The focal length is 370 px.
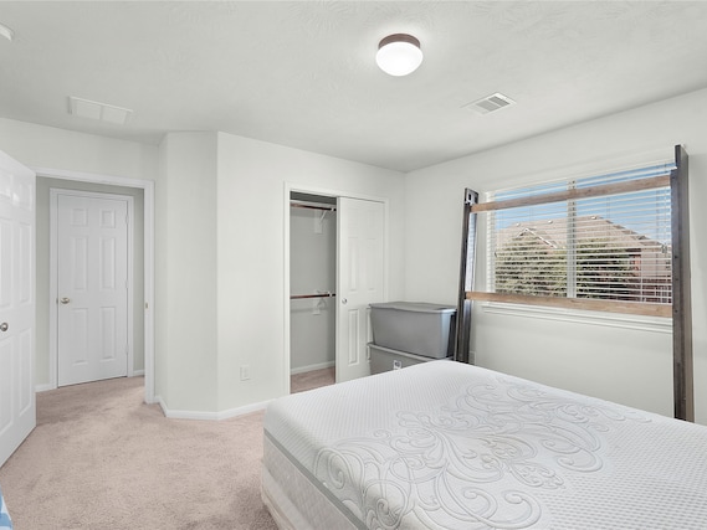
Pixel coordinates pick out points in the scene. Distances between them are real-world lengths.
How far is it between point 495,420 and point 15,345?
3.13m

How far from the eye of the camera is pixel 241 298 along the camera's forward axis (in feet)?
10.6

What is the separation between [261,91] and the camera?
2.38 meters

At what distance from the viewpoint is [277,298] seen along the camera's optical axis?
3.43m

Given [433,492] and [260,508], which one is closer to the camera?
[433,492]

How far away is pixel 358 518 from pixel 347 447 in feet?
0.81

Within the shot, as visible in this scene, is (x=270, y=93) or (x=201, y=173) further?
(x=201, y=173)

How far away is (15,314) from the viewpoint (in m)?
2.62

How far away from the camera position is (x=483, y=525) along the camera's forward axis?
3.06 feet

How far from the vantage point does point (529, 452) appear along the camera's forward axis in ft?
4.23

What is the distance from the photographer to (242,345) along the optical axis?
323 centimetres

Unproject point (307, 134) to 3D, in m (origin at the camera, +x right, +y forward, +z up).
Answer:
(-0.39, 3.16, 1.12)

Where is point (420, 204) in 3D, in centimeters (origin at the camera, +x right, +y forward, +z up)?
(79, 422, 71)

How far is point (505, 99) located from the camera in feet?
7.97

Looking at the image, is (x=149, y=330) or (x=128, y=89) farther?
(x=149, y=330)

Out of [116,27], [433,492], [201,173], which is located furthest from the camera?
[201,173]

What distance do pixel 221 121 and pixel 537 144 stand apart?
2619mm

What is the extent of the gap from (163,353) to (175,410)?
19.8 inches

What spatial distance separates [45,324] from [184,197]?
2.19 meters

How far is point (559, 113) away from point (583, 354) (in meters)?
1.83

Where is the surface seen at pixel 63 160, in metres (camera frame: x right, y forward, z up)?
(-2.38, 3.12, 0.86)

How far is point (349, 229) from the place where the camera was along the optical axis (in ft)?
13.0

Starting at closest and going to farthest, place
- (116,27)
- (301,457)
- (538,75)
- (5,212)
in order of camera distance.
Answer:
(301,457)
(116,27)
(538,75)
(5,212)
